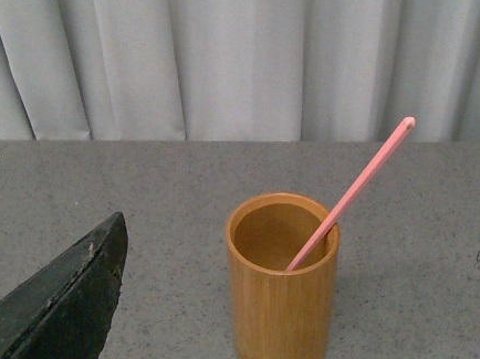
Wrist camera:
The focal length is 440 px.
**In the approach direction, what's the distance between the fingertips and the holder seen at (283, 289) in centimeters? Round it. Reply in plain English.**
12 cm from the fingertips.

**Should the arm shift up or down, in the image from its camera, to be aimed at the holder? Reply in plain English.**
Shift down.

